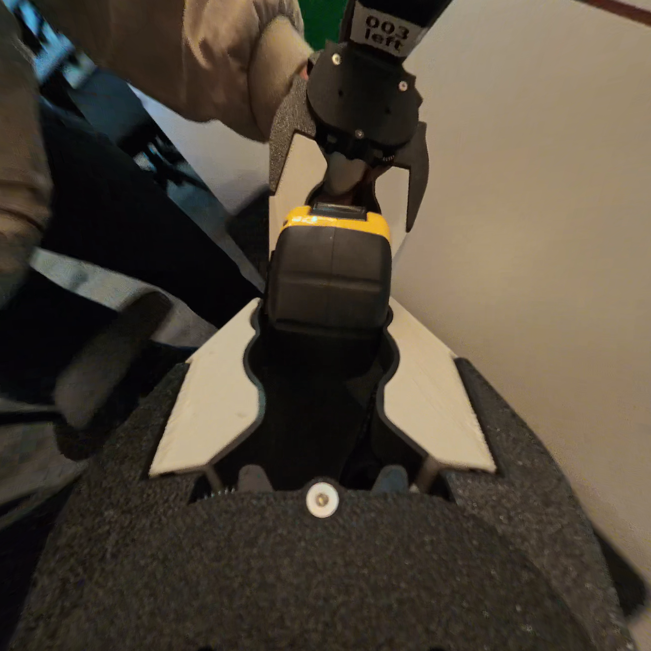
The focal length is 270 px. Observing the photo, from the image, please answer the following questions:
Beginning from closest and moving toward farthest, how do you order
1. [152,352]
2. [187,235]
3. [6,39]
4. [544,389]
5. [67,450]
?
[544,389] < [6,39] < [152,352] < [187,235] < [67,450]

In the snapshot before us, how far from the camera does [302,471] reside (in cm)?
34.3

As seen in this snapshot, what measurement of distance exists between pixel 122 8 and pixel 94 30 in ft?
0.109

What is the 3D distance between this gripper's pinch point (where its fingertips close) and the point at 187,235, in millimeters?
589

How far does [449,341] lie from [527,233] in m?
0.166

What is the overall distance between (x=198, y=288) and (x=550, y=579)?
2.445ft

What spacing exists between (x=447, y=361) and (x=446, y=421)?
0.025 metres

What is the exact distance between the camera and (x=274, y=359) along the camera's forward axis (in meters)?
0.122

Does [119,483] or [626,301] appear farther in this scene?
[626,301]

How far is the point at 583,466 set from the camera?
26.1cm

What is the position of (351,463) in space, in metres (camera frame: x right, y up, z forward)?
(0.031, -0.163, 0.324)

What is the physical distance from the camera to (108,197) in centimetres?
47.1

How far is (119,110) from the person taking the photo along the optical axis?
0.986 meters

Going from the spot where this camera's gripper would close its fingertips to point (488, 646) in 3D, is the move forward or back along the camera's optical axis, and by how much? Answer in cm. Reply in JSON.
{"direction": "back", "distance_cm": 11.6}

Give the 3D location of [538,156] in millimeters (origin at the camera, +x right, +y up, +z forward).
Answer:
(278, 220, 356)

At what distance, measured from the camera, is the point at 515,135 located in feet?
1.218

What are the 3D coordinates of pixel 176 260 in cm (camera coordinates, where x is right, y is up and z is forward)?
(-33.1, 14.3, 60.5)

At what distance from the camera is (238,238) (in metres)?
0.415

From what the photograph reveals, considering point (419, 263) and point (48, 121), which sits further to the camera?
point (48, 121)

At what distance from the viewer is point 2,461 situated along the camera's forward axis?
4.097ft

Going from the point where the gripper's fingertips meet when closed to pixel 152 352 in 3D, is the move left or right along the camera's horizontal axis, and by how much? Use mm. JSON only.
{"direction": "left", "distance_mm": 344}

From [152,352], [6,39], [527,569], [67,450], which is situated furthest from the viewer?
[67,450]

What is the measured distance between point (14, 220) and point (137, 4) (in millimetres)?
355

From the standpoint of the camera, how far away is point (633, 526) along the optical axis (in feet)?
0.797

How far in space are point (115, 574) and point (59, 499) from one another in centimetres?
50.1

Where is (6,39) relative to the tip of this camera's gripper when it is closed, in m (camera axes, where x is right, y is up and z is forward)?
(-0.361, 0.309, 0.158)
